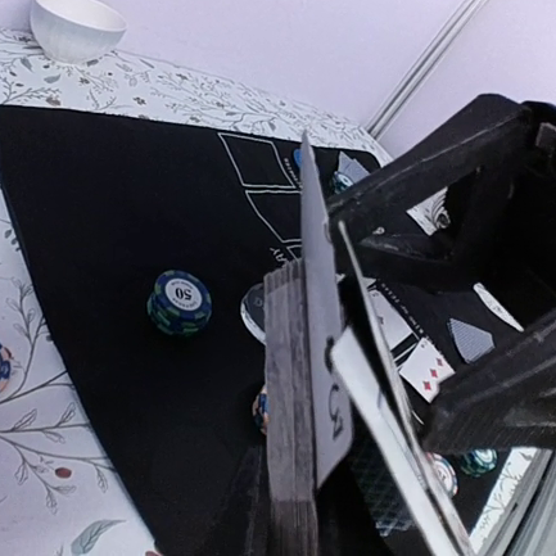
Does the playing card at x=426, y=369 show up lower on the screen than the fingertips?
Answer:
No
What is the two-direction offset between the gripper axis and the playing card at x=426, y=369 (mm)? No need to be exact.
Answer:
133 mm right; 200 mm down
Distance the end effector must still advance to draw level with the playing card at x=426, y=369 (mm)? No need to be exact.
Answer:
Approx. 251 mm
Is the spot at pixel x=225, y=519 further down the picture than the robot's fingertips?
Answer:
Yes
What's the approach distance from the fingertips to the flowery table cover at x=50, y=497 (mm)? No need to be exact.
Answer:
Approx. 30 mm
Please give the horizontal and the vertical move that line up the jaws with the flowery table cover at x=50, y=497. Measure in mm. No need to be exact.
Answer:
112 mm left; 89 mm down
